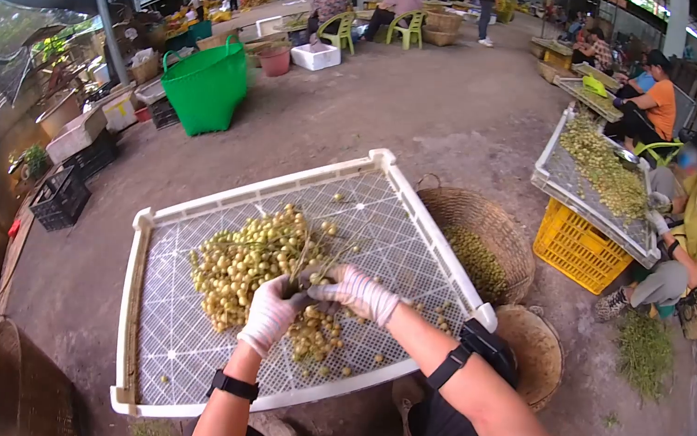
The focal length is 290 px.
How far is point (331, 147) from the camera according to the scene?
1472 mm

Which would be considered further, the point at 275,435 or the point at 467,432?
the point at 275,435

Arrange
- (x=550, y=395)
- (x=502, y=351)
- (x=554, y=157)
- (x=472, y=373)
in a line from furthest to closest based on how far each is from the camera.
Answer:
1. (x=554, y=157)
2. (x=550, y=395)
3. (x=502, y=351)
4. (x=472, y=373)

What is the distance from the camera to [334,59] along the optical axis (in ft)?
7.373

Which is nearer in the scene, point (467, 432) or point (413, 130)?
point (467, 432)

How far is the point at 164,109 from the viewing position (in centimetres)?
167.8

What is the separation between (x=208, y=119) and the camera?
58.93 inches

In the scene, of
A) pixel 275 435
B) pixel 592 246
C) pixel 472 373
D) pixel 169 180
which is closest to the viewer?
pixel 472 373

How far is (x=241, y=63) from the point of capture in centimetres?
150.9

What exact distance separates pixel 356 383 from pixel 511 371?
10.17 inches

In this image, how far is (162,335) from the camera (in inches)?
19.60

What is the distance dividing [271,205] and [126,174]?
144.3 cm

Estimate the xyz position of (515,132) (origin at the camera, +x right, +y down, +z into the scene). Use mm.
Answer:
(1086, -549, 1558)

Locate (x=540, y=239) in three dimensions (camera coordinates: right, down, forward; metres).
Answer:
(0.759, 0.089, 0.937)

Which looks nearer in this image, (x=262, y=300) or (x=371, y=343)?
(x=262, y=300)

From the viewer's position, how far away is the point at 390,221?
2.345ft

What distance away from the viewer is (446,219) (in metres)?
1.044

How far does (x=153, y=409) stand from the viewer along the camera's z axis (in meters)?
0.360

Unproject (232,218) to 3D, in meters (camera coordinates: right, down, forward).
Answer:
(-0.313, 0.002, 0.728)

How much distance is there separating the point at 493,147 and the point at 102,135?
275.1 cm

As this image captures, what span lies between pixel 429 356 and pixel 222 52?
1.803 metres

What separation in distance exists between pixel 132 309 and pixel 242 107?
1.674 metres

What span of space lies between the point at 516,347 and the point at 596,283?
19.94 inches
